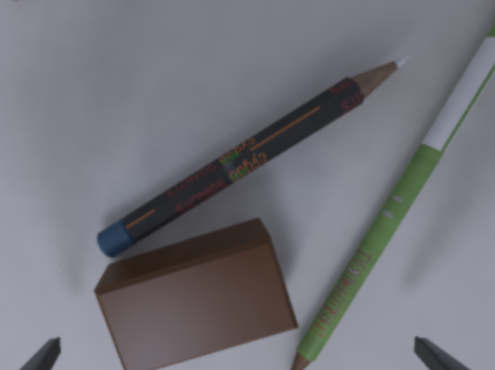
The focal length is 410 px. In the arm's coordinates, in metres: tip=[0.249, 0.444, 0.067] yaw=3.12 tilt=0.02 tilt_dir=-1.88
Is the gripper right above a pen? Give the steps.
Pen: pixel (424, 161)
Going straight down, the gripper lands at: (230, 316)
Error right in the image ≈ 0.058 m
Error up in the image ≈ 0.052 m
Image right, in the arm's axes = (cos(yaw), sin(yaw)) = (cos(3.12), sin(3.12)) = (-1.000, 0.022)
Image up, in the arm's axes = (-sin(yaw), cos(yaw)) = (-0.022, -1.000)
Move = error right × image right + error up × image up = 0.058 × (-1.000, 0.022) + 0.052 × (-0.022, -1.000) = (-0.059, -0.051) m
New position = tip + move = (0.249, 0.444) + (-0.059, -0.051) = (0.190, 0.393) m
Length of the move = √((-0.059)² + (-0.051)²) = 0.078 m
Lined up (within 0.02 m)? 0.078 ≥ 0.02, so no
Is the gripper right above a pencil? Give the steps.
Pencil: pixel (243, 159)
Going straight down, the gripper lands at: (230, 316)
Error right in the image ≈ 0.003 m
Error up in the image ≈ 0.054 m
Image right, in the arm's axes = (cos(yaw), sin(yaw)) = (cos(3.12), sin(3.12)) = (-1.000, 0.022)
Image up, in the arm's axes = (-sin(yaw), cos(yaw)) = (-0.022, -1.000)
Move = error right × image right + error up × image up = 0.003 × (-1.000, 0.022) + 0.054 × (-0.022, -1.000) = (-0.004, -0.054) m
New position = tip + move = (0.249, 0.444) + (-0.004, -0.054) = (0.245, 0.390) m
Length of the move = √((-0.004)² + (-0.054)²) = 0.054 m
Lined up (within 0.02 m)? 0.054 ≥ 0.02, so no
